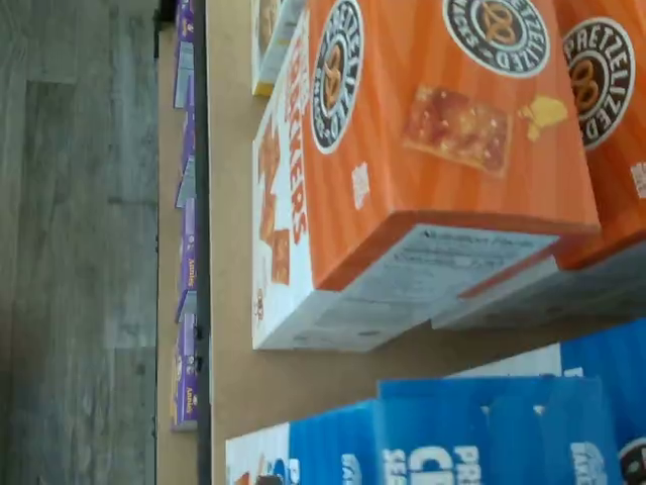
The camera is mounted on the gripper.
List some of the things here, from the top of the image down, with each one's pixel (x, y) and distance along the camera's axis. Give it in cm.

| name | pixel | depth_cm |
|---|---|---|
| white yellow box | [274, 21] | 35.3 |
| purple box | [185, 26] | 94.7 |
| orange cracker box | [604, 41] | 25.6 |
| orange cracker box | [411, 158] | 17.6 |
| purple box | [186, 187] | 98.1 |
| purple box | [187, 303] | 88.5 |
| blue cracker box | [617, 356] | 23.3 |
| purple box | [185, 377] | 77.8 |
| blue cracker box | [542, 430] | 15.4 |

